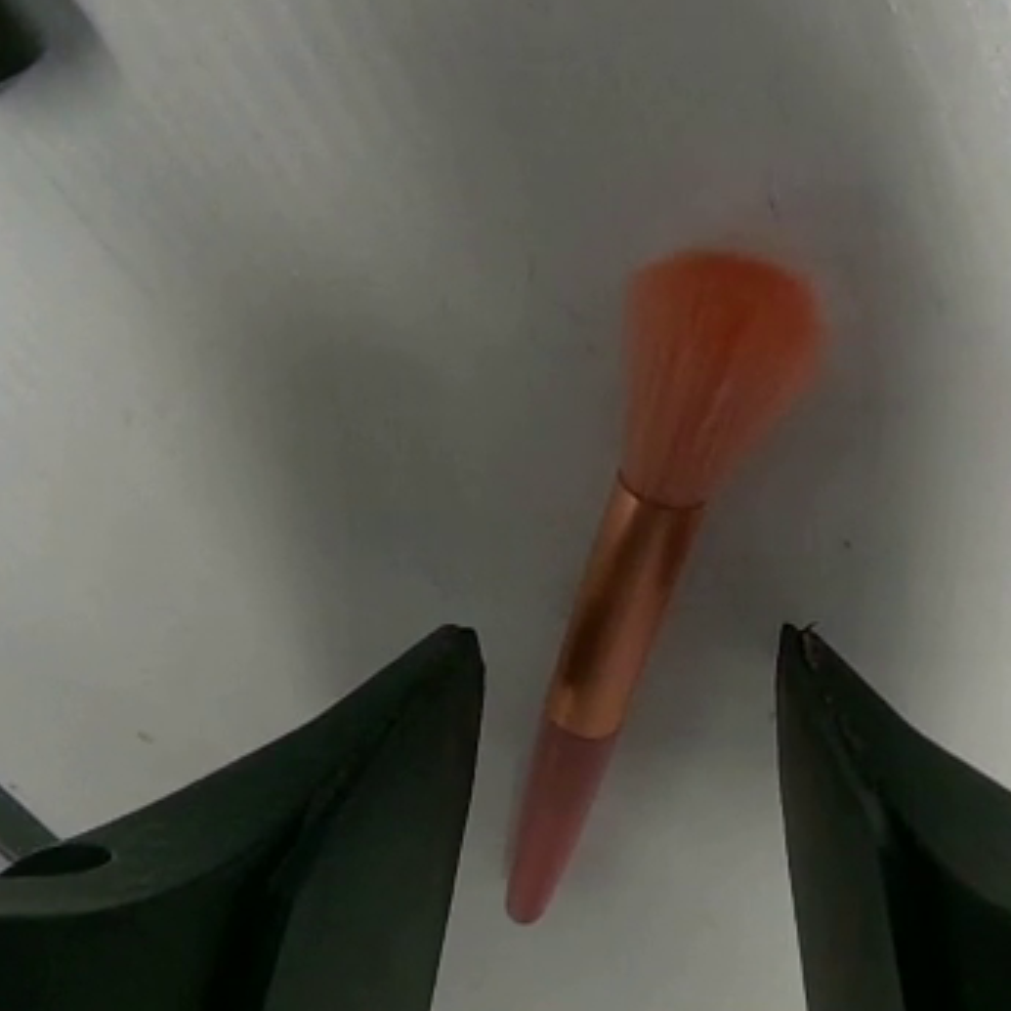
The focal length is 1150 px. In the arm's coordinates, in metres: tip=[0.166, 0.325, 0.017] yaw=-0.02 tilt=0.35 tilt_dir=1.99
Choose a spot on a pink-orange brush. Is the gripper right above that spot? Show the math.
Pink-orange brush: pixel (722, 326)
Spot straight below the gripper: (626, 655)
Gap right in the image ≈ 0.011 m
Gap up in the image ≈ 0.048 m
Image right, in the arm's axes = (cos(yaw), sin(yaw)) = (cos(-0.02), sin(-0.02)) = (1.000, -0.020)
Image up, in the arm's axes = (-sin(yaw), cos(yaw)) = (0.020, 1.000)
Move = gap right × image right + gap up × image up = 0.011 × (1.000, -0.020) + 0.048 × (0.020, 1.000) = (0.012, 0.048) m
Goal = tip + move = (0.166, 0.325) + (0.012, 0.048) = (0.178, 0.373) m
Length of the move = √(0.012² + 0.048²) = 0.049 m
Lined up (within 0.02 m)? 0.049 ≥ 0.02, so no
